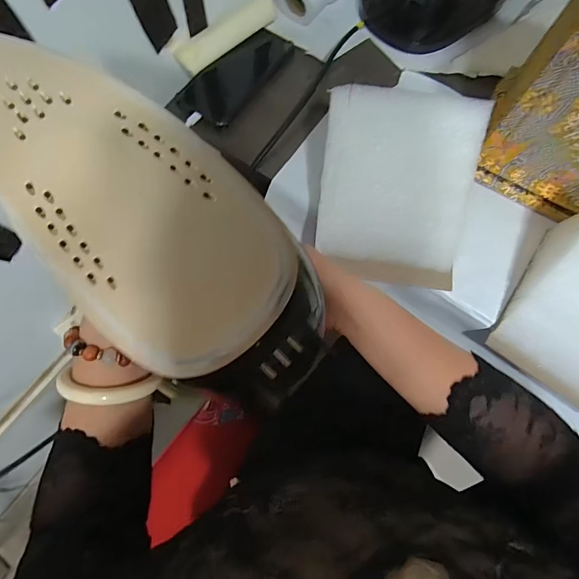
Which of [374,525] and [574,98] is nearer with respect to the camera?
[374,525]

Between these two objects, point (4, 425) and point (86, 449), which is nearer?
point (86, 449)

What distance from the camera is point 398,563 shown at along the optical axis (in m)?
0.249

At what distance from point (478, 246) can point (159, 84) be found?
44.6 cm

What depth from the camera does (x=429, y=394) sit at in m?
0.356

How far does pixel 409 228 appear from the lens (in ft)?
1.478

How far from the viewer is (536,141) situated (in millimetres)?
405

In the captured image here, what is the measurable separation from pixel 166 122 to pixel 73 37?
269mm

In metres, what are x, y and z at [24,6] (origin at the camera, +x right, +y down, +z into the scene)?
(-0.223, -0.239, 0.329)

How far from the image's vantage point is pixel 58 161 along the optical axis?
8.23 inches

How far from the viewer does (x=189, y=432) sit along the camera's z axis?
0.674 meters

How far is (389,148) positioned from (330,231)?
111 mm

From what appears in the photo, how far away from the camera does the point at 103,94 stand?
0.208 m

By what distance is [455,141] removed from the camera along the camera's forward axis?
1.317 feet

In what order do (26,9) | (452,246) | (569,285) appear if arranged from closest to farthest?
(26,9)
(569,285)
(452,246)

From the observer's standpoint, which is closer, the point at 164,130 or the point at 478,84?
the point at 164,130

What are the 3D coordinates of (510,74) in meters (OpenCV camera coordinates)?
(0.292, -0.285, 0.499)

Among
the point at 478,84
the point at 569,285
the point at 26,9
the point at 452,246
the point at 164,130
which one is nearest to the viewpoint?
the point at 164,130

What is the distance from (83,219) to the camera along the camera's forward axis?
0.211m

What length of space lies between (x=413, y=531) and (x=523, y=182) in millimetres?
391

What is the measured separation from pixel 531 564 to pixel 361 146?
1.201 feet

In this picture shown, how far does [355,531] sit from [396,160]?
338 mm

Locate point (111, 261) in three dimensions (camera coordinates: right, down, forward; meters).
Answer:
(-0.092, -0.016, 0.214)
